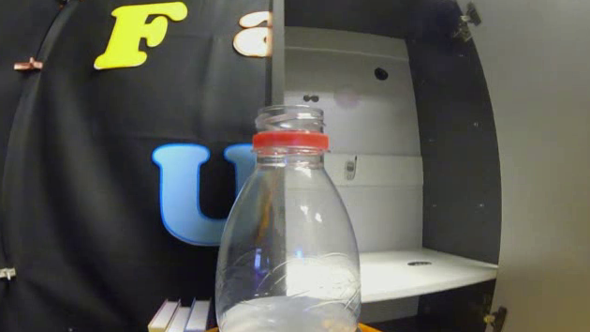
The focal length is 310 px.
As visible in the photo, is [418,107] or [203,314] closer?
[203,314]

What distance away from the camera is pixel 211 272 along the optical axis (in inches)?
28.18

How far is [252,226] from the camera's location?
0.354 ft

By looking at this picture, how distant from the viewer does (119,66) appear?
757mm

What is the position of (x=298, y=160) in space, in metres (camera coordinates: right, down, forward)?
(0.001, -0.002, 0.114)

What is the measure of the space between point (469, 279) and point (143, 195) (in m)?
0.75

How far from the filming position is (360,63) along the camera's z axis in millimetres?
706

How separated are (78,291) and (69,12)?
3.587 ft

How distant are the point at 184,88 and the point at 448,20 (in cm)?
71.0

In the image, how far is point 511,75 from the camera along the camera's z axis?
14.49 inches

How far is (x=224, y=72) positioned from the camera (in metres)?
0.83

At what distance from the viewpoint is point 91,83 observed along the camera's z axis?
2.363 feet

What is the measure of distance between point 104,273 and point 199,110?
1.899 ft

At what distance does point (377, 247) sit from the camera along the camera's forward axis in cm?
63.3

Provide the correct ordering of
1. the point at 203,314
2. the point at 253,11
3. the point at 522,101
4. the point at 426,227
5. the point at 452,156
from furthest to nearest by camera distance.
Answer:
the point at 253,11
the point at 426,227
the point at 452,156
the point at 203,314
the point at 522,101

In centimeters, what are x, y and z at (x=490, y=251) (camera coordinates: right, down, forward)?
(33.5, 15.8, 41.3)

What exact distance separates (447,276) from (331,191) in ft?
1.22

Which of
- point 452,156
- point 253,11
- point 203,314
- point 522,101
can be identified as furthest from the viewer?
point 253,11

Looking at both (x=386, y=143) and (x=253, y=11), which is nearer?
(x=386, y=143)

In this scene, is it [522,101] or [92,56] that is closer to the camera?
[522,101]

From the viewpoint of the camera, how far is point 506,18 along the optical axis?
35.0cm

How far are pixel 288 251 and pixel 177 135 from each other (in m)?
0.74

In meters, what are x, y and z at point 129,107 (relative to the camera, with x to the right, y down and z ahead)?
(-0.463, -0.195, 0.740)
